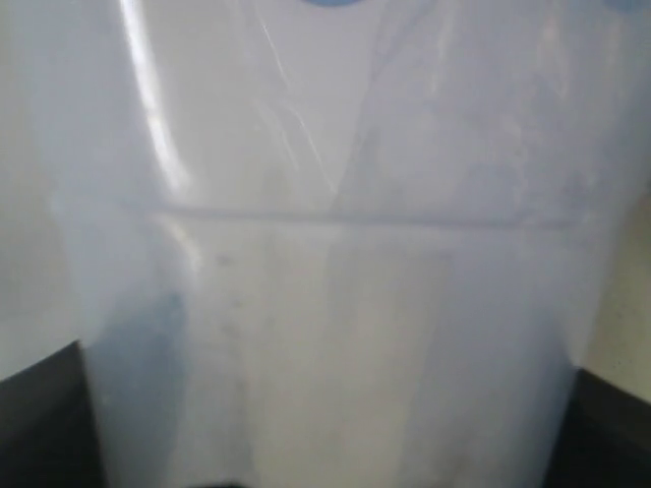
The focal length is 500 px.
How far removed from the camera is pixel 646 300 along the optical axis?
139 millimetres
